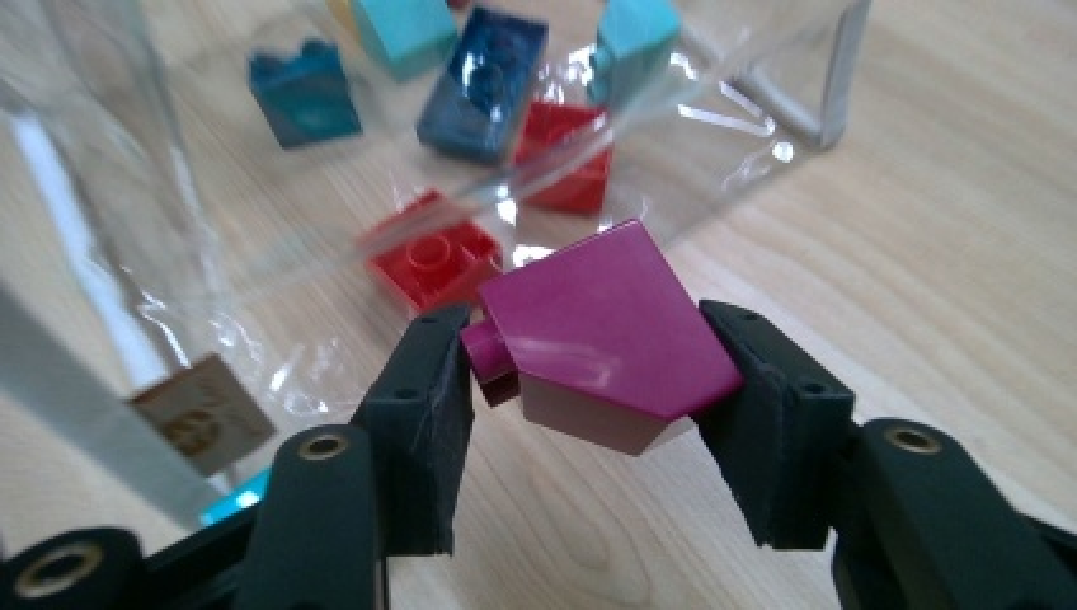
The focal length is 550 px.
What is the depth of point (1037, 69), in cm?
23.7
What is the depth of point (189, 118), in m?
0.220
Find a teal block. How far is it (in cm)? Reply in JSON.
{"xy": [618, 77], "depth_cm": 20.3}
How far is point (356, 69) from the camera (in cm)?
23.3
